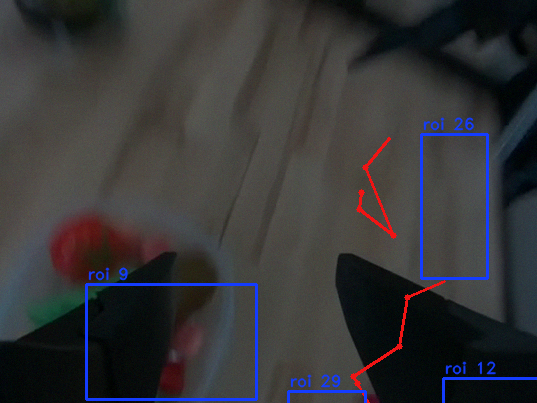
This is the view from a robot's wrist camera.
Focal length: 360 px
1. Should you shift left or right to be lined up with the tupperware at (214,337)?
Left.
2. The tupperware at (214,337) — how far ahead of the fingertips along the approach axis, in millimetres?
175 mm.
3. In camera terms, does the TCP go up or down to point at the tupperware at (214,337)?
Down.
